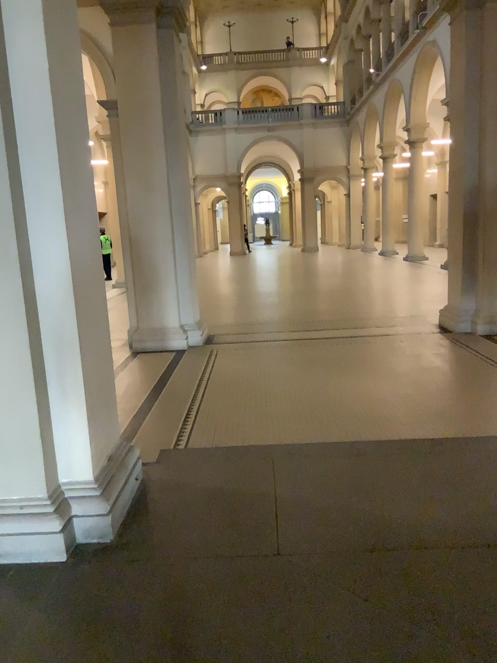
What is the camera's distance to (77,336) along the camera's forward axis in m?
2.74

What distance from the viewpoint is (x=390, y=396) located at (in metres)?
4.60

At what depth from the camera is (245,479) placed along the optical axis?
334cm

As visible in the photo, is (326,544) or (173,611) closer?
(173,611)

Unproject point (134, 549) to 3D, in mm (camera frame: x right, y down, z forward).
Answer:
(-545, 1086, 2658)

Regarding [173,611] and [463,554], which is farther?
[463,554]

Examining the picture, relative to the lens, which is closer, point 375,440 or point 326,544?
point 326,544

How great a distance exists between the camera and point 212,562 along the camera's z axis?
251 cm

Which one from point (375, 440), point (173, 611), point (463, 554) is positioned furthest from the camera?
point (375, 440)

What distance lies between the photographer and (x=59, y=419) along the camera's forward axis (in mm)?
2719

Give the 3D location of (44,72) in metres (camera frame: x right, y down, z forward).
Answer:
(-0.90, -1.11, 2.42)

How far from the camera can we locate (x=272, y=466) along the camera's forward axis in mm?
3502

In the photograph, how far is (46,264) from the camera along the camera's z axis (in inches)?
99.9

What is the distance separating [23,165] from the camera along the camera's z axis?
241cm

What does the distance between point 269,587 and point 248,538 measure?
0.40 m

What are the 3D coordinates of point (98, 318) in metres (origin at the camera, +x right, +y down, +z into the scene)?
(-0.80, -0.03, 2.95)

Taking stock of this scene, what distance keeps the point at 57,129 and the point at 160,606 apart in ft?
6.95

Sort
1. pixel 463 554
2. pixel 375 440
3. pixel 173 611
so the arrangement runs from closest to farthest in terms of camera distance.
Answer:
pixel 173 611 < pixel 463 554 < pixel 375 440

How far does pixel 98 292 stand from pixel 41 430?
769 mm

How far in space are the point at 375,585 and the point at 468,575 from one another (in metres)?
0.41

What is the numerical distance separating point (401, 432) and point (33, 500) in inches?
99.0

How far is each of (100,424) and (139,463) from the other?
2.33 feet

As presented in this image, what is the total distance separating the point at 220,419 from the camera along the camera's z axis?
4410 millimetres
